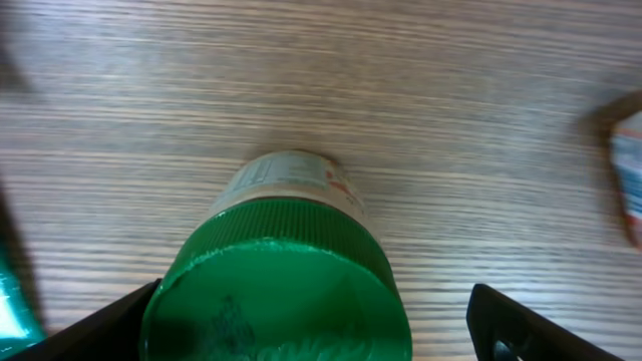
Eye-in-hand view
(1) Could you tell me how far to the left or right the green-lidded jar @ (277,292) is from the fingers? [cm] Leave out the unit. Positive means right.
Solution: -0.9
